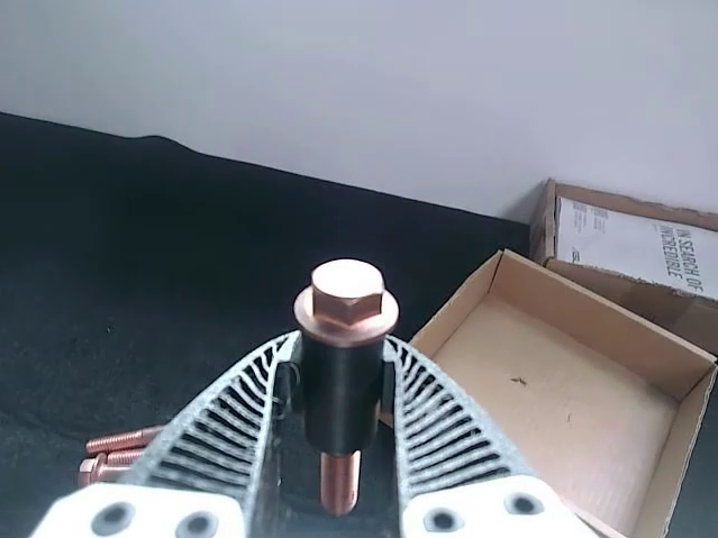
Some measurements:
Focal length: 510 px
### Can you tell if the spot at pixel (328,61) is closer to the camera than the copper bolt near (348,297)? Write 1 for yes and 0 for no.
0

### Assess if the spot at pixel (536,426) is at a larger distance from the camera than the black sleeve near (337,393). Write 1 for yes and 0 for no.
1

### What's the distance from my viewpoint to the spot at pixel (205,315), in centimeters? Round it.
Estimated at 37cm.

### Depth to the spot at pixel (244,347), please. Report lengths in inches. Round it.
It's about 14in away.

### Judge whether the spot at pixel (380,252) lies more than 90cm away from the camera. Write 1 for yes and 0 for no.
0

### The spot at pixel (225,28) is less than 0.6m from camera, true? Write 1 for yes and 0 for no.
1

